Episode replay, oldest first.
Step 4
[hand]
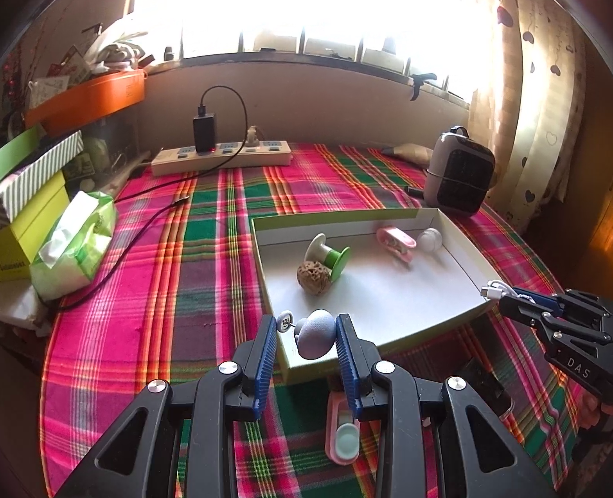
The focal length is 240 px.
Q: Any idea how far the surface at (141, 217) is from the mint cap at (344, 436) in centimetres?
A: ~32.5 cm
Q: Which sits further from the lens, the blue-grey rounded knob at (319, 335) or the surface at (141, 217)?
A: The surface at (141, 217) is deeper.
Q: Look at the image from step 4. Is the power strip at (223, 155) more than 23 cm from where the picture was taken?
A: yes
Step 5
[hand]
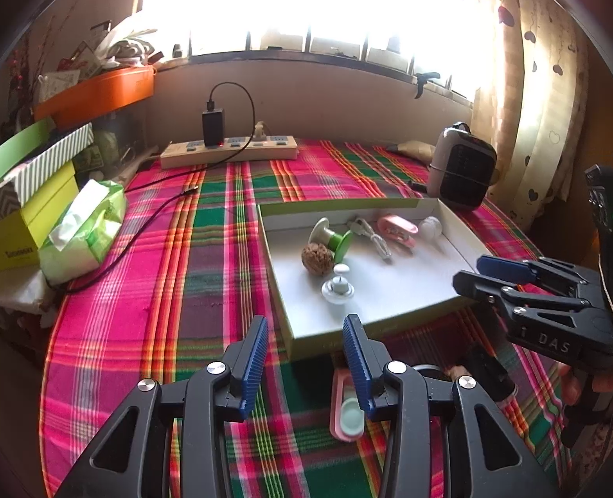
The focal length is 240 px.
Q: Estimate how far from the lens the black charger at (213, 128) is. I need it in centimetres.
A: Approximately 36.9 cm.
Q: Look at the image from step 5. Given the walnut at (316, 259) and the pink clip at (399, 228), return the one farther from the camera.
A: The more distant is the pink clip.
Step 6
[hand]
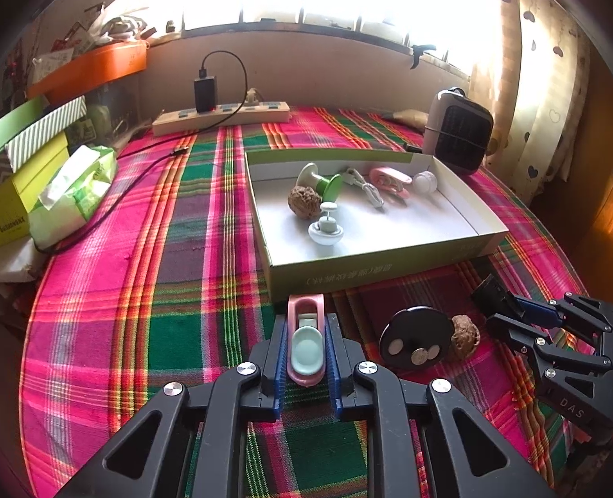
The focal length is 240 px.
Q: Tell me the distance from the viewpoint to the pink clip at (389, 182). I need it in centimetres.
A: 24.3 cm or so.
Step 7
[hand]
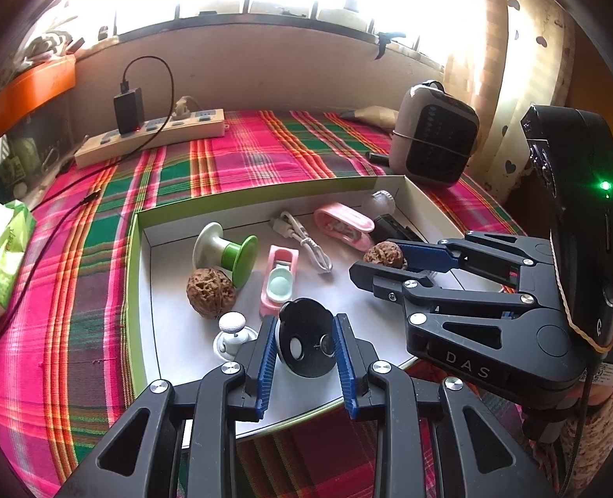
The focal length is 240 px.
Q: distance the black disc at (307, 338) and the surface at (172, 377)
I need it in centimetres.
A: Approximately 7.9 cm.
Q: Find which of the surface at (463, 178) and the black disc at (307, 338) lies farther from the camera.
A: Probably the surface at (463, 178).
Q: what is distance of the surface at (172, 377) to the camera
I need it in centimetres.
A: I'd say 10.3 cm.
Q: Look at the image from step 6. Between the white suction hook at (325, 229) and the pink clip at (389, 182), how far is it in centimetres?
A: The distance is about 11.7 cm.
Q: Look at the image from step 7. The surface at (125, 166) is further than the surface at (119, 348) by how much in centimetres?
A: It's 13.6 cm deeper.
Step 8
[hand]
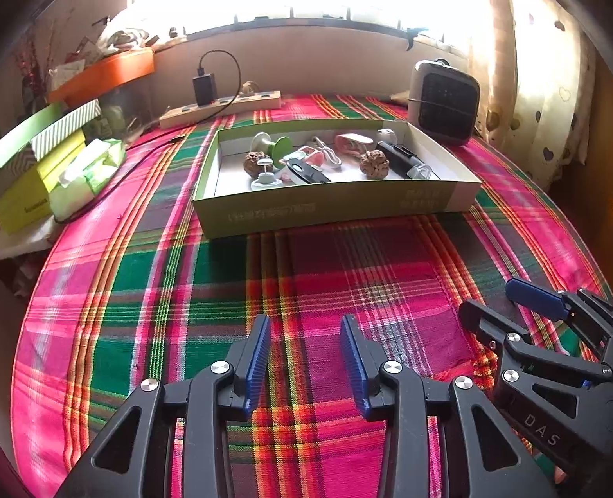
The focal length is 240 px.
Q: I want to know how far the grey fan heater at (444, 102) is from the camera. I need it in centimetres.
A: 27.3 cm or so.
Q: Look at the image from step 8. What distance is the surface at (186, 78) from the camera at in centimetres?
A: It's 45.0 cm away.
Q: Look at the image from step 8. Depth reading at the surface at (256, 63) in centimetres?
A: Maybe 46.2 cm.
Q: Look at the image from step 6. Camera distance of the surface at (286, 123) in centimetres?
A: Depth: 39.0 cm.
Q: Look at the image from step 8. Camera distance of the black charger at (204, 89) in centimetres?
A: 37.4 cm.
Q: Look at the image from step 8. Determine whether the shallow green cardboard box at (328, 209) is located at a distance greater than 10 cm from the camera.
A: yes
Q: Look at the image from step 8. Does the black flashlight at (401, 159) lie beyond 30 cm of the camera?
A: no
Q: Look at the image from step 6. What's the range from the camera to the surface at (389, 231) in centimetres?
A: Around 20.9 cm.
